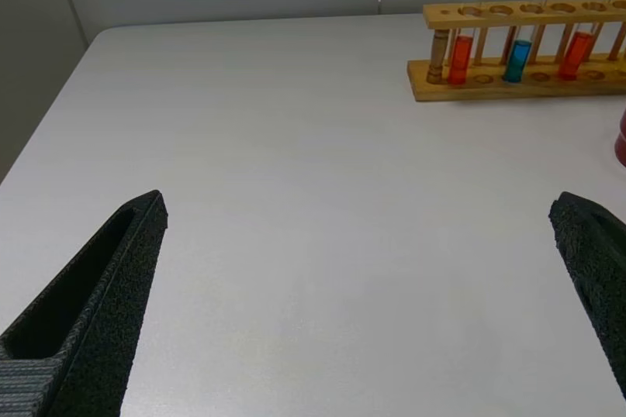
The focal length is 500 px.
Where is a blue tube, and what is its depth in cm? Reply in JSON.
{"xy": [521, 45], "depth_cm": 48.0}
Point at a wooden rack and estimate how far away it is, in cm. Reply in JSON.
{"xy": [483, 16], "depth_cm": 45.2}
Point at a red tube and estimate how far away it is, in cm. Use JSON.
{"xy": [463, 43], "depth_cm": 48.0}
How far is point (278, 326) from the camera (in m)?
0.333
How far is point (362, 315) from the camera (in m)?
0.336
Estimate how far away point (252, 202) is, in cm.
41.4
